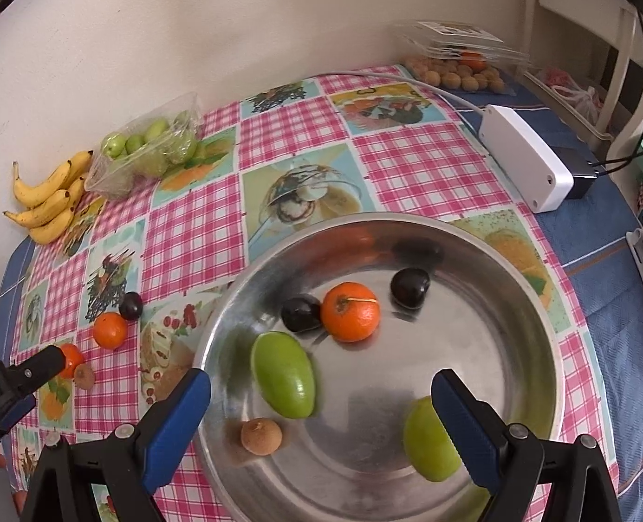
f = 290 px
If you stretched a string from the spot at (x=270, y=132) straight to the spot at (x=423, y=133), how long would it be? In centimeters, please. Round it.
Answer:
17cm
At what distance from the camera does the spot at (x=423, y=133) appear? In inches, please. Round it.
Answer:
10in
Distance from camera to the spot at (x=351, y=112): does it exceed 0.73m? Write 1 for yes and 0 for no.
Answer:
0
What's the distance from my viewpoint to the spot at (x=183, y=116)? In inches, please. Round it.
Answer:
13in
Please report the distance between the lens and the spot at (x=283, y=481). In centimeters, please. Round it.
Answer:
14cm
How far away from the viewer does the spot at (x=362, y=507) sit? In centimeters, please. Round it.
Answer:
12cm
